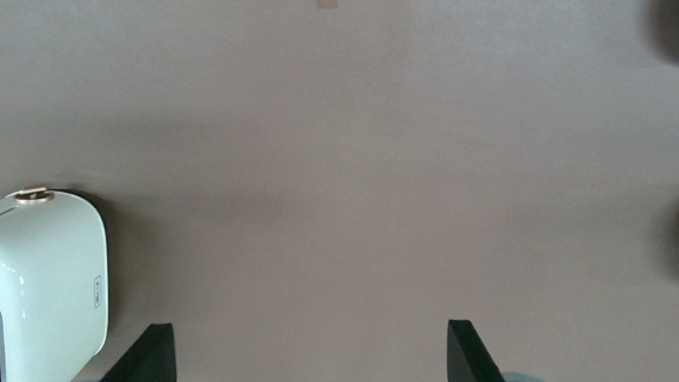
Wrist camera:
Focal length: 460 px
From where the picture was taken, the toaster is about 45.4 centimeters away.
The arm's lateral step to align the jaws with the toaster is 29.7 centimeters left.
